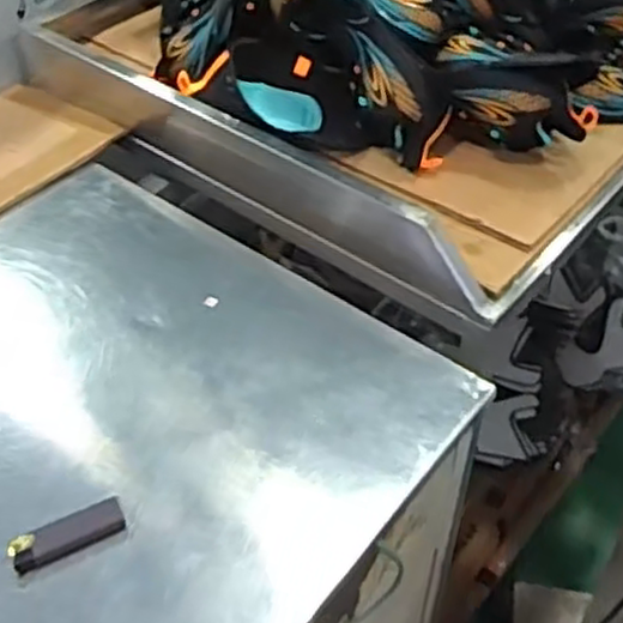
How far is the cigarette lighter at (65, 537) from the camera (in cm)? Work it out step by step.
Edges: (10, 561), (123, 513)
True size ≈ 8.5 cm
Size in pixels = √((123 - 10)² + (561 - 513)²) = 123 px
Focal length ≈ 870 px
Distance from the camera = focal length · true size / size in pixels = 870 · 8.5 / 123 = 60.1 cm
